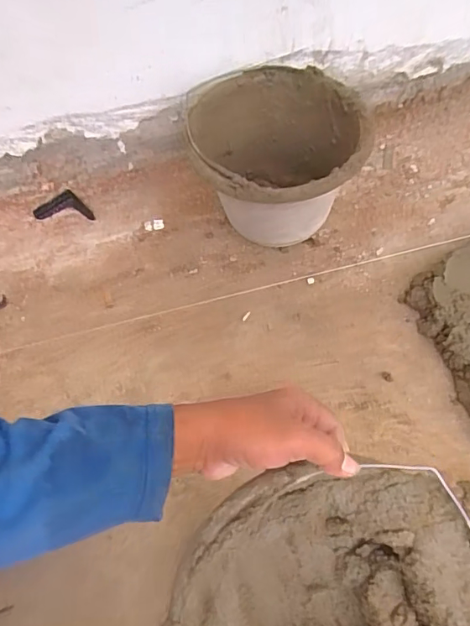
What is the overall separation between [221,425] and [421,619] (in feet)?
0.801

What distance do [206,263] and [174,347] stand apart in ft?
0.521

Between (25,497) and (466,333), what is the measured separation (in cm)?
57.3

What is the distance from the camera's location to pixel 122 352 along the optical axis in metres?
0.733

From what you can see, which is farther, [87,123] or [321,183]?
[87,123]

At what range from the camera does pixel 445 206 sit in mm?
843

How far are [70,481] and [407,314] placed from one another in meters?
0.558

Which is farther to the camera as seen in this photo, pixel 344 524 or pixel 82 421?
pixel 344 524

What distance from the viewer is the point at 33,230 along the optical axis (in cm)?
90.8

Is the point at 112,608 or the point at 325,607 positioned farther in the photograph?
the point at 112,608

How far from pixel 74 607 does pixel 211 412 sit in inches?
14.38

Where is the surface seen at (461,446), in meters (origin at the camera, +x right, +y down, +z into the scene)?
(0.288, 0.172, 0.602)

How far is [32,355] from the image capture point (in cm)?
73.0

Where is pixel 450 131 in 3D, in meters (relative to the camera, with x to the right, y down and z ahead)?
(0.410, -0.339, 0.962)

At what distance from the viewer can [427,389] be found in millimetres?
653

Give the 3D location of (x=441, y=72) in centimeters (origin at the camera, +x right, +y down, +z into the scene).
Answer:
(38.1, -43.6, 94.6)

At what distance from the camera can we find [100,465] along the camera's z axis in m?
0.309

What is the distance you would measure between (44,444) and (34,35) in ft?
2.269

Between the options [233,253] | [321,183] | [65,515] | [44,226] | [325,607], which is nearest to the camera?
[65,515]

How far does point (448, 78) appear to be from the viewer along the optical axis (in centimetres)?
96.1

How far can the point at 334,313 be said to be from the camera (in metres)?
0.748

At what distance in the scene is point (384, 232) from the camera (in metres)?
0.826

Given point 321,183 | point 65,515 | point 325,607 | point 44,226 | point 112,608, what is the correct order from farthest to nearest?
1. point 44,226
2. point 321,183
3. point 112,608
4. point 325,607
5. point 65,515
